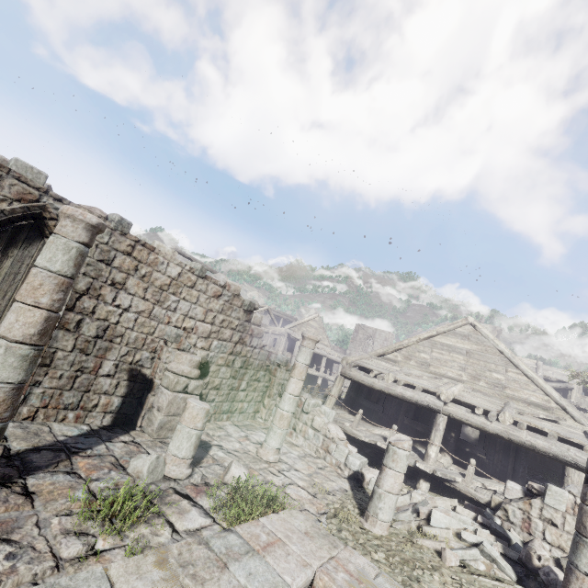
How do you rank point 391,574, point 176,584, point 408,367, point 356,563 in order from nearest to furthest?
point 176,584 < point 356,563 < point 391,574 < point 408,367

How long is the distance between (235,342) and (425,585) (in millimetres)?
7622

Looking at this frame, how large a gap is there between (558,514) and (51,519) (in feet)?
33.6

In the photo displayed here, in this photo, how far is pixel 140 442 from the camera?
7113 mm

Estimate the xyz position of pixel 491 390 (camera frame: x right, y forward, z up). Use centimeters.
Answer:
(827, 1234, -407)

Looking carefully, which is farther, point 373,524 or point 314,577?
point 373,524

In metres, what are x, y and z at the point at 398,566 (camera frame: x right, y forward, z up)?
(1.98, 5.59, -5.18)

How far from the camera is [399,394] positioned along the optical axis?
12031 millimetres

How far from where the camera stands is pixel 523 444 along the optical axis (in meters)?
9.46

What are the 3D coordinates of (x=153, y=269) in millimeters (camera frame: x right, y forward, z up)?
(-3723, 7812, 647)

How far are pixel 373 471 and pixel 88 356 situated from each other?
916 cm

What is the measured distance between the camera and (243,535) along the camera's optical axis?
4582mm

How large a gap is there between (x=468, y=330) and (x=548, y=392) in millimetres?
3578

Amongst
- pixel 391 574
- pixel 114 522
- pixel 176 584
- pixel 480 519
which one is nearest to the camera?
pixel 176 584

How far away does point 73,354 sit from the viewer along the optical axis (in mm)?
6625

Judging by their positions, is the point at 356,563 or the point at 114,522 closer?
the point at 114,522

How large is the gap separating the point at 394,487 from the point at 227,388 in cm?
606

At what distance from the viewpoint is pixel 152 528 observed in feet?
14.5

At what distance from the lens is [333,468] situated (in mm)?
10172

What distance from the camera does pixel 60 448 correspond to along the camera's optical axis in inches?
220

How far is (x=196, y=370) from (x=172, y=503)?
3552mm

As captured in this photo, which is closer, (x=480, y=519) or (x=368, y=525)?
(x=368, y=525)

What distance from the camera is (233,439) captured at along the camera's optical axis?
948 centimetres
